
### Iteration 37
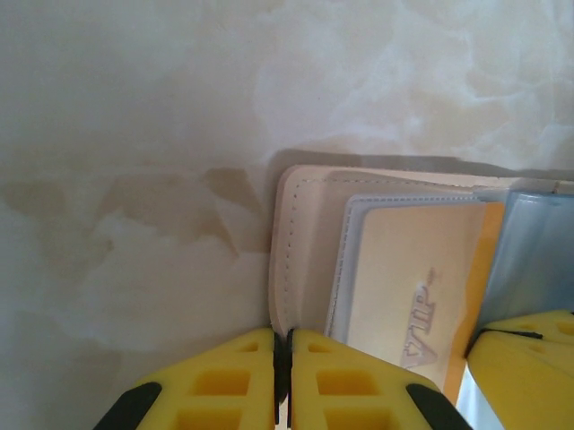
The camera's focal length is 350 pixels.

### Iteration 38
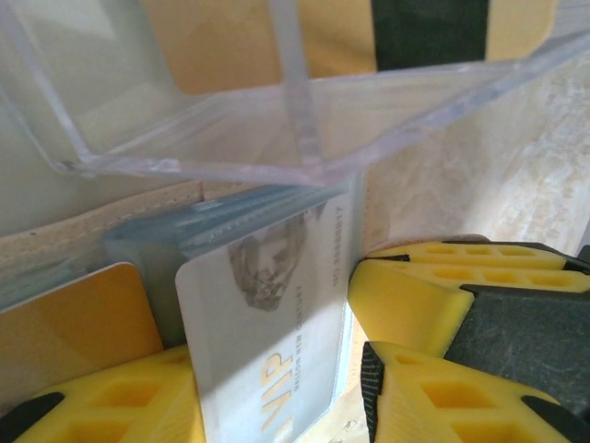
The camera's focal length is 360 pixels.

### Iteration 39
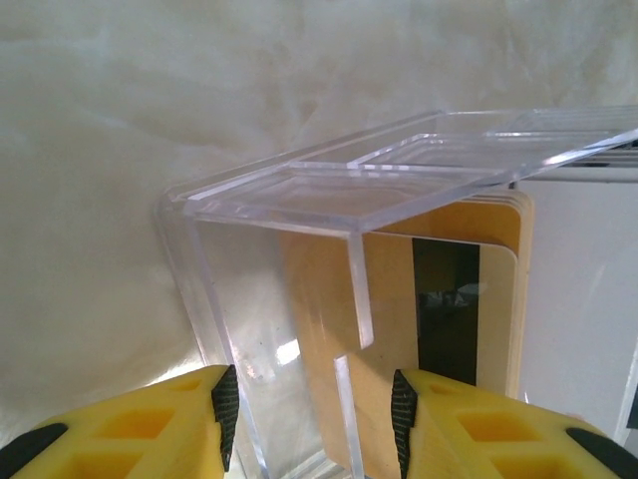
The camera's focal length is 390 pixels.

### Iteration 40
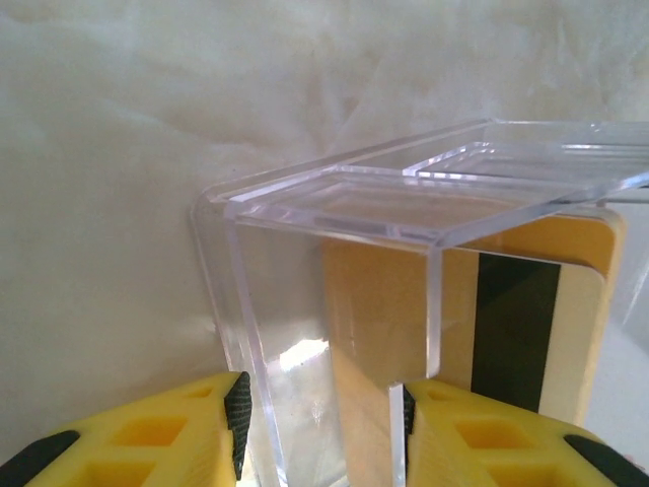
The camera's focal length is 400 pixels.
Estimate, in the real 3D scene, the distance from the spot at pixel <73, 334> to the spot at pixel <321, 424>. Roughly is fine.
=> The distance is about 8 cm.
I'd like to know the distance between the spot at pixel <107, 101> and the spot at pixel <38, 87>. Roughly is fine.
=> I'd say 1 cm.
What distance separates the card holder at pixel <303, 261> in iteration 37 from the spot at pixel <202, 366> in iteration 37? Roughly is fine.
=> ~3 cm
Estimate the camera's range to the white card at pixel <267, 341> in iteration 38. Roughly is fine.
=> The depth is 9 cm.
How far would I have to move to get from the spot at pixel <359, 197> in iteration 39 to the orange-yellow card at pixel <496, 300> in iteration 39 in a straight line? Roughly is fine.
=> Around 3 cm, point to point.
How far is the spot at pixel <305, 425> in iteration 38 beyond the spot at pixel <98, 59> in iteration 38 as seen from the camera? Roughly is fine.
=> Depth difference is 7 cm.
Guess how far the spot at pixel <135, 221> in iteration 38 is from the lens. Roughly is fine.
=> 7 cm.
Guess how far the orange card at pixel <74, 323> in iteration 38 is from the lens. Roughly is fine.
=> Approximately 7 cm.
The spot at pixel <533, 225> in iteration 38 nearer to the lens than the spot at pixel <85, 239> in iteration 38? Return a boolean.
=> false
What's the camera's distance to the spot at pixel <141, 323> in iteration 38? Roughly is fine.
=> Somewhere near 8 cm.
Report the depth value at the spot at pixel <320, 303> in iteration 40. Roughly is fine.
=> The depth is 11 cm.
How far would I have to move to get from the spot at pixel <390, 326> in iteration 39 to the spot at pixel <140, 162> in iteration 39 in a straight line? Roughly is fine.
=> They're about 7 cm apart.
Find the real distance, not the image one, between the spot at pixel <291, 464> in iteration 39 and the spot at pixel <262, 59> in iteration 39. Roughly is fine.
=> Just about 13 cm.
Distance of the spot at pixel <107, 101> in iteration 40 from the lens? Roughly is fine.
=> Around 7 cm.
